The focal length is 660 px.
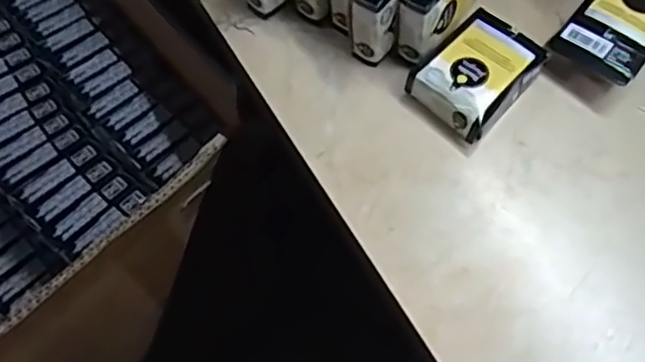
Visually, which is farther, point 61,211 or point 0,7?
point 0,7

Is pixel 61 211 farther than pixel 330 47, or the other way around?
pixel 61 211

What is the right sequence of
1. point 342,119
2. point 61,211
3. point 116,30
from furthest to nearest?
point 116,30
point 61,211
point 342,119

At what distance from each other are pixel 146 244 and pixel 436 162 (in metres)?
0.22

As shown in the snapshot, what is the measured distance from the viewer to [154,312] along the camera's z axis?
0.59 m

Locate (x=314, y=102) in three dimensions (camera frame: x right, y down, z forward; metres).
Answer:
(-0.004, -0.048, 0.408)

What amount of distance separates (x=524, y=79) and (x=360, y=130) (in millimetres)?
107

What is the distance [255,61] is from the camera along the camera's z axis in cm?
42.3

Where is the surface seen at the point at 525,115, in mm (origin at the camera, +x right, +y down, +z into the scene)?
(126, -41, 401)

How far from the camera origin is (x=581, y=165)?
386 mm

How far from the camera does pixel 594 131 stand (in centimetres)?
39.5

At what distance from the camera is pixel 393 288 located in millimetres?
352

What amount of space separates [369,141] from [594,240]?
0.465 feet

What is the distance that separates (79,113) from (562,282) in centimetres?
39.2

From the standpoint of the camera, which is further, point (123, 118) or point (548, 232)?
point (123, 118)

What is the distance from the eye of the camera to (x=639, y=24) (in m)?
0.40

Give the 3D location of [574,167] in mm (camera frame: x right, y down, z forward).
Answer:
(151, -8, 385)

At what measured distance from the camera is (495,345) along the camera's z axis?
33.9 cm

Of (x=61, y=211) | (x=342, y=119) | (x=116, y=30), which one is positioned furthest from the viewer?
(x=116, y=30)

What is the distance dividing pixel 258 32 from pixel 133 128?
15.4cm

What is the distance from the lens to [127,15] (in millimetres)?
557

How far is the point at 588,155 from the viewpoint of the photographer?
1.274ft

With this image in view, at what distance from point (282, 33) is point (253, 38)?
19 millimetres
